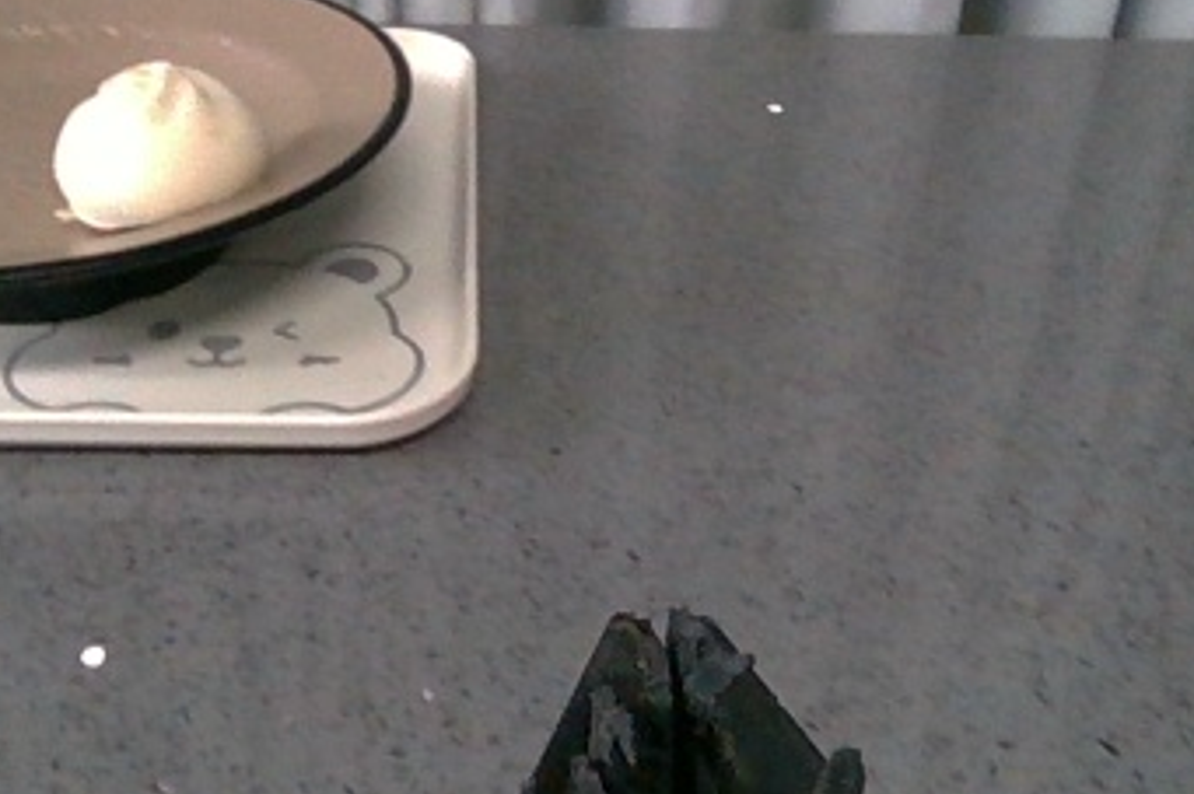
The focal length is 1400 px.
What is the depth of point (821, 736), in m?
0.283
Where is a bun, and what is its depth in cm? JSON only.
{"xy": [162, 141], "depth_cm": 37.7}
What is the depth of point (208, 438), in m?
0.354
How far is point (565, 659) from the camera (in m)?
0.300
